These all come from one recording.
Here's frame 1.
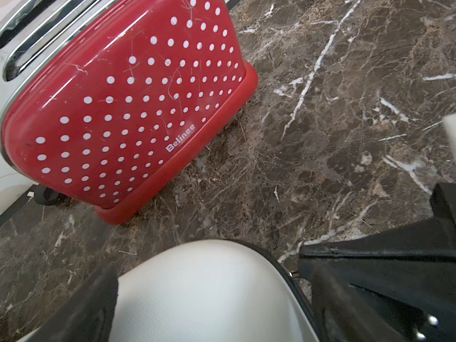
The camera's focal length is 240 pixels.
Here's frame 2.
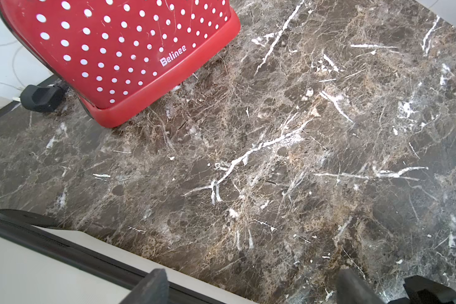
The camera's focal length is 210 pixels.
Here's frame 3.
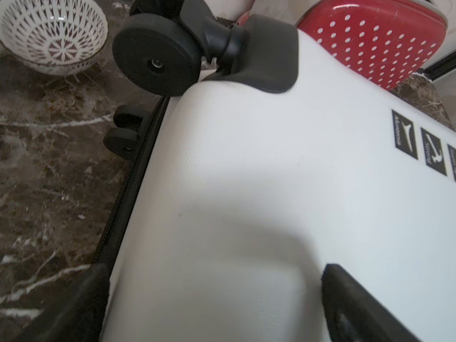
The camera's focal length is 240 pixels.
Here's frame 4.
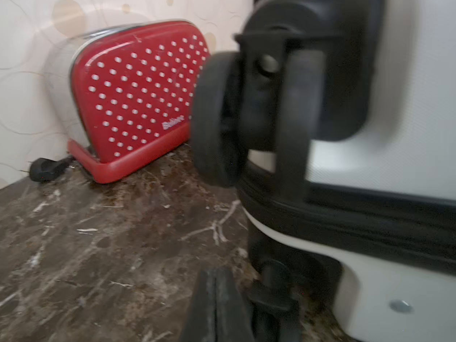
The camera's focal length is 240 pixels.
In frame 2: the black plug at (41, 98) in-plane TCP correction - Left: 32 centimetres and up: 3 centimetres
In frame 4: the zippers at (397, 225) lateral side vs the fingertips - Right
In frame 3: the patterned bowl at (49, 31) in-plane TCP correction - Left: 21 centimetres and up: 6 centimetres
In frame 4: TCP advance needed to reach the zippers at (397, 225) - 2 centimetres
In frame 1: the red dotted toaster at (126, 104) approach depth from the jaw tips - 15 centimetres
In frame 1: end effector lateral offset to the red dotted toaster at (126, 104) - Left: 8 centimetres
